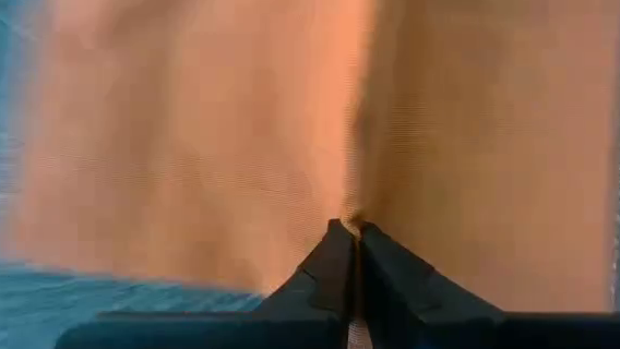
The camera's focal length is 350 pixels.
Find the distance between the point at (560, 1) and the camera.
142 mm
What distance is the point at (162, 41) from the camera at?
139 mm
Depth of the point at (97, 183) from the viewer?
138 mm
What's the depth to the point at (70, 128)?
138 mm
